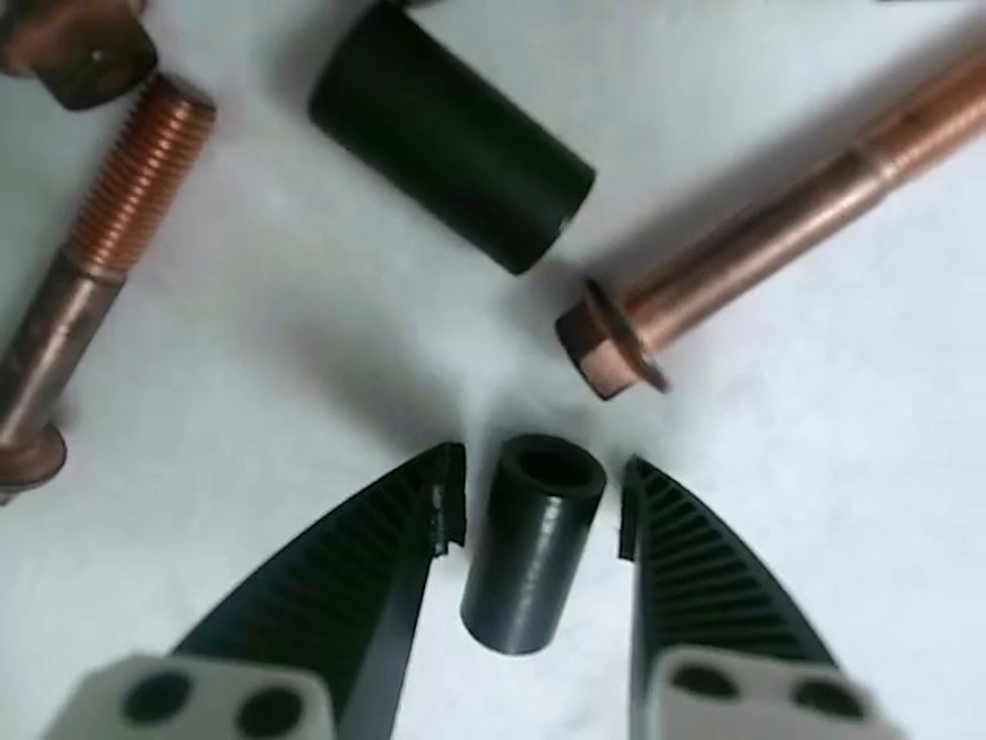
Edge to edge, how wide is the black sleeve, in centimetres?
about 1.8cm
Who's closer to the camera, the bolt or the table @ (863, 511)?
the bolt
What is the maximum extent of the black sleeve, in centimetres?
about 4.1cm
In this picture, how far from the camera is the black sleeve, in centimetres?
about 11.8cm
